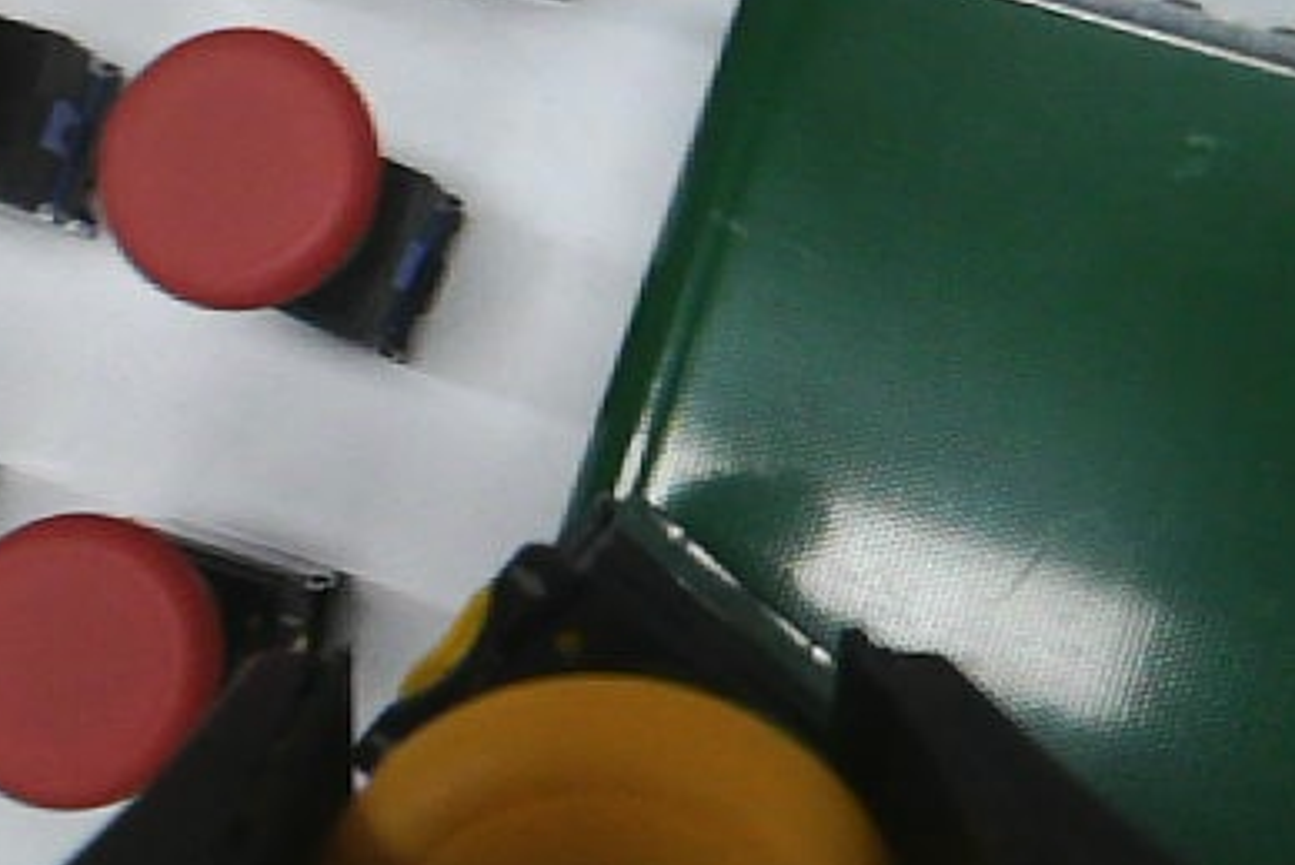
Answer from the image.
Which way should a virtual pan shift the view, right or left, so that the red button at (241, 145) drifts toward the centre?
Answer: left
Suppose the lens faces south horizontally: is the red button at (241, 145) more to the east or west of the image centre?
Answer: east
